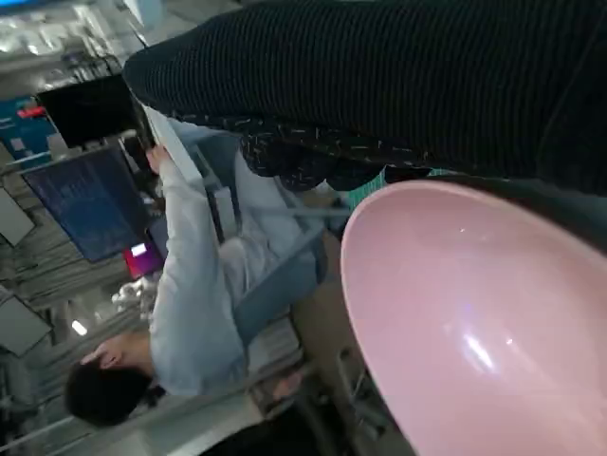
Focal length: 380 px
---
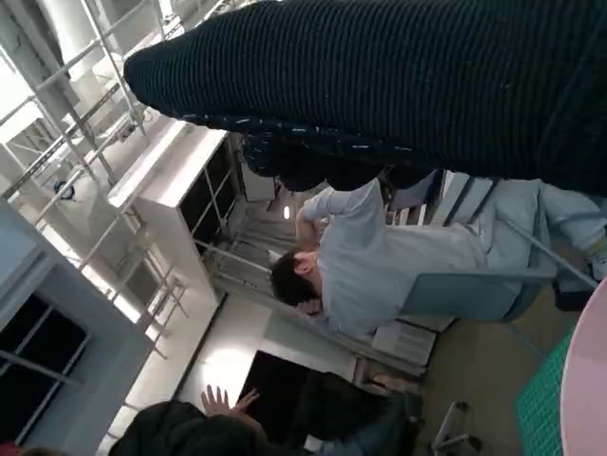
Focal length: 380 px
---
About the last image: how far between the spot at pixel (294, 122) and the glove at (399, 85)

~2.2 centimeters

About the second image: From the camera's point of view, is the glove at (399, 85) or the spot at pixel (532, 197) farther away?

The spot at pixel (532, 197)

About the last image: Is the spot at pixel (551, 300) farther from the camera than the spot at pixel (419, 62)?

Yes

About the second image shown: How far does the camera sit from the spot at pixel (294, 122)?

~7.7 centimeters

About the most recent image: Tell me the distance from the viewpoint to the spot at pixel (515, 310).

~116.0 centimeters

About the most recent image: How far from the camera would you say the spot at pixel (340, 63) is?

~6.9 centimeters

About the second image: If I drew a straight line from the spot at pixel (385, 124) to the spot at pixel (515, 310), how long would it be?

~129.1 centimeters

